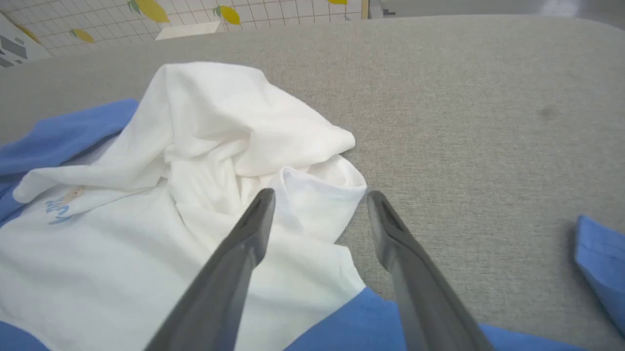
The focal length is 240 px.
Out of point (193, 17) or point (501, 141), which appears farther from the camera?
point (193, 17)

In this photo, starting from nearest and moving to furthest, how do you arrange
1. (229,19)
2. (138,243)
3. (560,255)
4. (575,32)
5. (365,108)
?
(560,255)
(138,243)
(365,108)
(575,32)
(229,19)

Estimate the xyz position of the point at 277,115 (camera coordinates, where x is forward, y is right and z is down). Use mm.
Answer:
(159, -22, -38)

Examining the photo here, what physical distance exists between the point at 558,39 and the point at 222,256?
373 mm

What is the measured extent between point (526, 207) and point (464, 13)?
3.416 feet

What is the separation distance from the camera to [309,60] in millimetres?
255

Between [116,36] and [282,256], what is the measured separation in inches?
46.03

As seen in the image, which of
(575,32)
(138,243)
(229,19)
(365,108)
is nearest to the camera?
(138,243)

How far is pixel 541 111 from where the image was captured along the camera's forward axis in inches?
7.39

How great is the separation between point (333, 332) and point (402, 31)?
0.300 metres

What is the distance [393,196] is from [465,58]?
176mm

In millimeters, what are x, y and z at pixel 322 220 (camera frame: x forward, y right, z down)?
(151, 7, 29)

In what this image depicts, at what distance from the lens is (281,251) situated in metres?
0.135

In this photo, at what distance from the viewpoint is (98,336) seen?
143 mm

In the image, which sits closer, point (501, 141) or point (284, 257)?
point (284, 257)

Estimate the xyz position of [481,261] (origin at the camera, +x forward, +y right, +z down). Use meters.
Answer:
(0.137, 0.098, 0.051)

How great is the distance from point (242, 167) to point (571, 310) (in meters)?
0.205

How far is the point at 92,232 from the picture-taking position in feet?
0.571

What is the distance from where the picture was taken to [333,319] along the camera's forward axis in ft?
0.413

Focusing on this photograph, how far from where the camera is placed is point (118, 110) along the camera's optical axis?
218 millimetres

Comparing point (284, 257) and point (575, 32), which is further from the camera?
point (575, 32)

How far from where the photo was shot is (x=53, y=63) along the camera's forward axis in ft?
1.154

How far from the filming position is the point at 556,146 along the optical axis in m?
0.170
